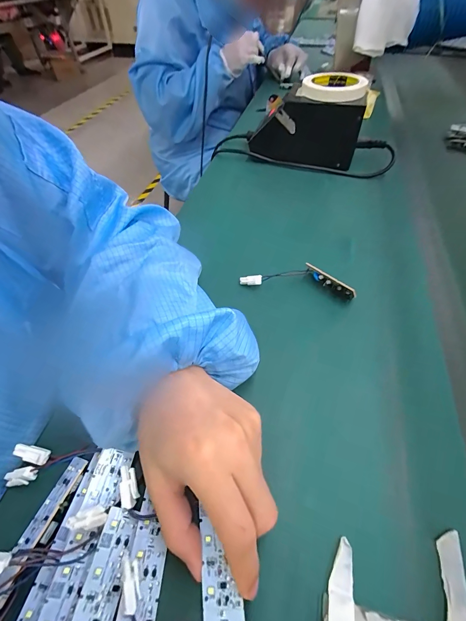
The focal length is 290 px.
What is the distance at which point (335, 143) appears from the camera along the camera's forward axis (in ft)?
1.64

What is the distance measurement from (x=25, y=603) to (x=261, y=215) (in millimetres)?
627

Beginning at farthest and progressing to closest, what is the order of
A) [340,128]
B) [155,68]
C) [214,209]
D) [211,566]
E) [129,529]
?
1. [155,68]
2. [214,209]
3. [340,128]
4. [129,529]
5. [211,566]

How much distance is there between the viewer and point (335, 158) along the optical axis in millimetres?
514

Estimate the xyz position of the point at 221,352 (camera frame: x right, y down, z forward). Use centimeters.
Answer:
(-0.8, 3.2, 22.1)

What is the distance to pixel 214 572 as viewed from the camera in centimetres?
17.0

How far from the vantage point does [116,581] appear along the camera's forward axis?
0.18m

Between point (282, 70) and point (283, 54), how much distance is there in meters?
0.04

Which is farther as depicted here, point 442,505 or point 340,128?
point 340,128

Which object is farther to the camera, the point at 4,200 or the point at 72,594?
the point at 4,200

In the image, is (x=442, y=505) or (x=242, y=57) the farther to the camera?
(x=242, y=57)

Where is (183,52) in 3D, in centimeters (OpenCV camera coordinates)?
(-13.7, -71.4, 79.9)

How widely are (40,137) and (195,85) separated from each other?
0.71 meters

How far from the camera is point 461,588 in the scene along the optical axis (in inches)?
7.13

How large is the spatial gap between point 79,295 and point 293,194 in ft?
1.47

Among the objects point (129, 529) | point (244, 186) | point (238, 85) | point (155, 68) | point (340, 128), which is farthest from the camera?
point (238, 85)

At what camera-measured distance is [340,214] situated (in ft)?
1.84

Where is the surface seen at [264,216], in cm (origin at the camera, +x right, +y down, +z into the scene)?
(6.9, -20.4, 62.9)

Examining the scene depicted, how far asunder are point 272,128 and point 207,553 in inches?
23.24

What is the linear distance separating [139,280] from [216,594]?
220 millimetres

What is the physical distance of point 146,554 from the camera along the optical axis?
186mm

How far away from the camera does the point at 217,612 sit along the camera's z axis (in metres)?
0.16

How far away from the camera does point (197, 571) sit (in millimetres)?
171
